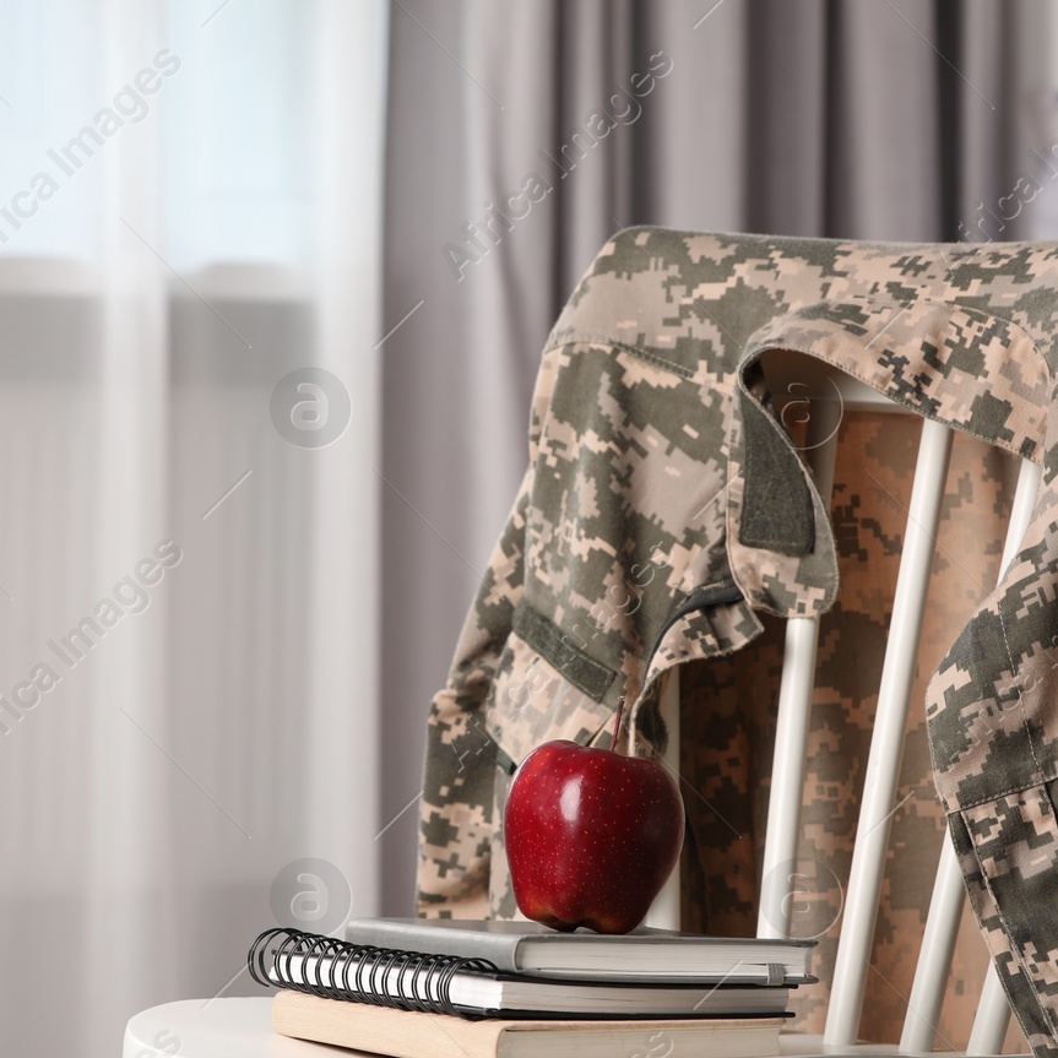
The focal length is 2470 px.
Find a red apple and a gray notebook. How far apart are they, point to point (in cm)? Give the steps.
Red apple: at (591, 834), depth ≈ 101.9 cm
Gray notebook: at (592, 950), depth ≈ 96.3 cm
Offset in the image plane ≈ 4.1 cm
Depth offset = 101.9 − 96.3 = 5.6 cm
Distance = √(offset in the image plane² + depth offset²) = √(4.1² + 5.6²) = 6.9 cm
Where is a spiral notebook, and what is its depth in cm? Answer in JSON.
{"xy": [483, 983], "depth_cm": 94.7}
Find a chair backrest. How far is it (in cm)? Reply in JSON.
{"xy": [879, 744], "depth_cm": 115.3}
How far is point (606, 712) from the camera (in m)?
1.187
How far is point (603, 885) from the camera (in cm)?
102.3
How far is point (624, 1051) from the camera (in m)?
0.956
